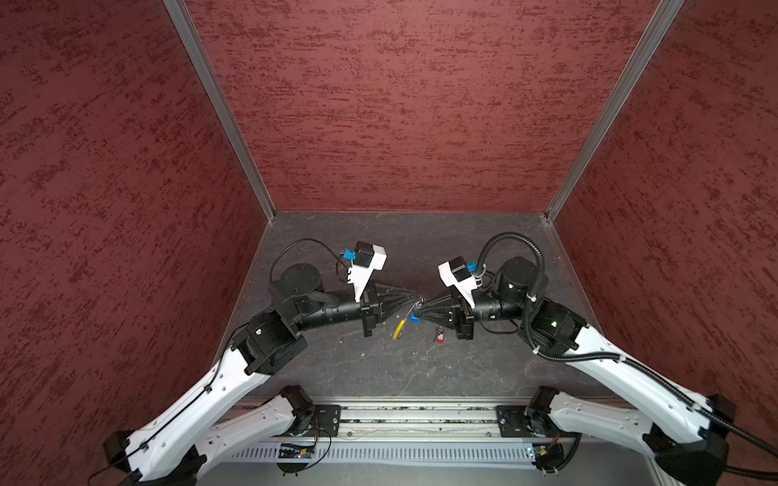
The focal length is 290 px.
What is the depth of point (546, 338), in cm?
48.0
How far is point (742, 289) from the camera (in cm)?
57.8
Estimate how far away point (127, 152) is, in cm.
60.7
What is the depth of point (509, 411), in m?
0.765
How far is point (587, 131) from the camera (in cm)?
98.9
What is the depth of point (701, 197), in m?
0.653
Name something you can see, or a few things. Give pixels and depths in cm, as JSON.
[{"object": "aluminium mounting rail", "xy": [360, 422], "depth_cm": 76.7}, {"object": "white slotted cable duct", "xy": [325, 454], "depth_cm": 69.8}]
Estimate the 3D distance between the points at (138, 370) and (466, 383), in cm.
78.6
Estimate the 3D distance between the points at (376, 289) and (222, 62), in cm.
81.7
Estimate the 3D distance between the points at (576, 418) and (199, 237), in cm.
101.3
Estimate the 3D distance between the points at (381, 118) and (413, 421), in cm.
89.0
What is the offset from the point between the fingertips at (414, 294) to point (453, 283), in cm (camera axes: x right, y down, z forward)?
6.5, -2.3, -2.7
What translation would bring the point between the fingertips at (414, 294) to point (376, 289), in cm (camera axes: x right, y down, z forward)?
-6.5, -1.5, -3.7
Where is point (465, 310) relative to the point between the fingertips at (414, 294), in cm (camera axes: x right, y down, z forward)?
9.0, 2.7, -0.7
